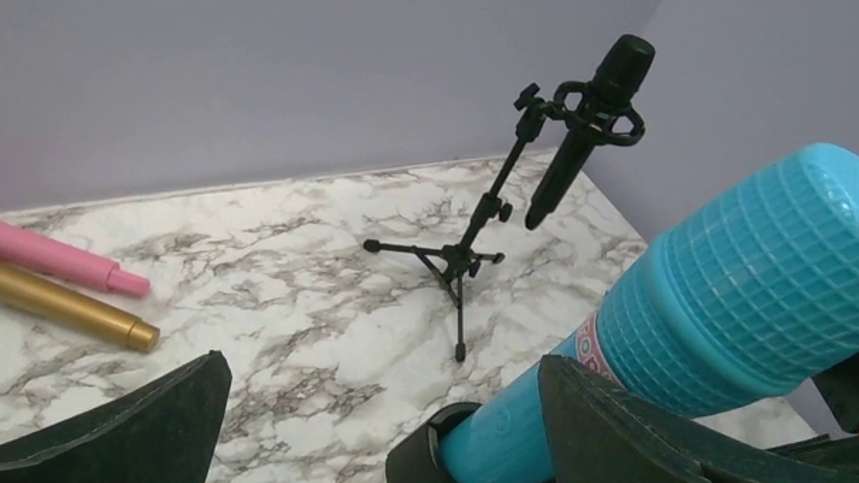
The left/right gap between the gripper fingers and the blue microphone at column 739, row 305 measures 8 cm to the right.
